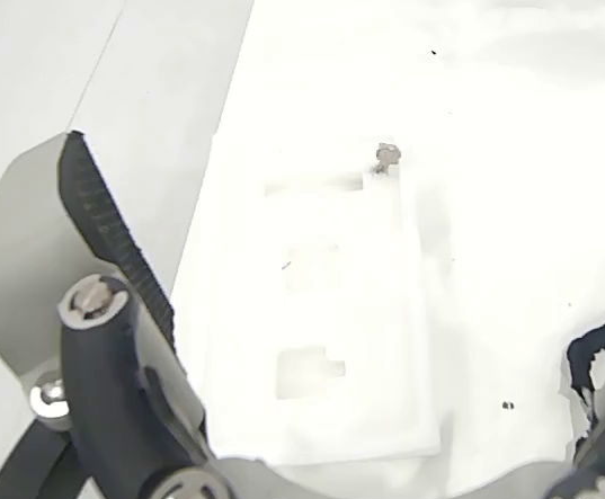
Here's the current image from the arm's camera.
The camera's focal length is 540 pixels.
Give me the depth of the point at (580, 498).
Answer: 2.2 in
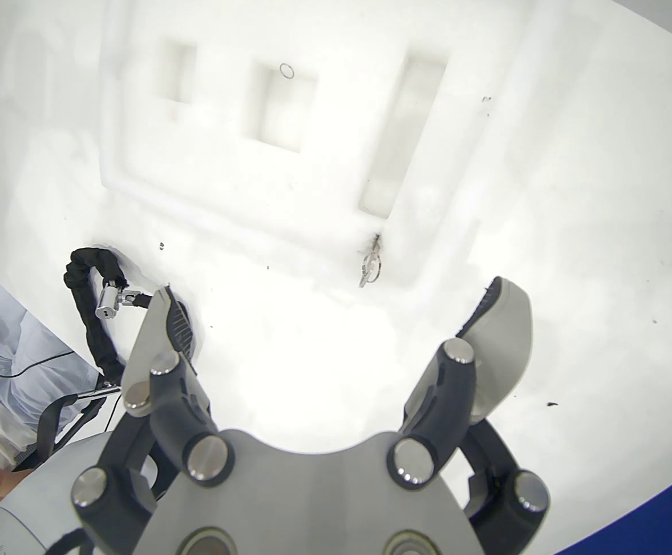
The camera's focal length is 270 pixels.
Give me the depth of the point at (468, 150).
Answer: 6.1 in
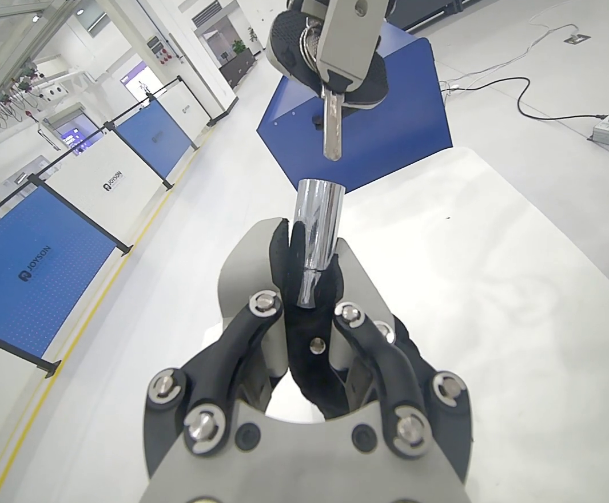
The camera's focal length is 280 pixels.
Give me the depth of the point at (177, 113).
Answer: 198.2 in
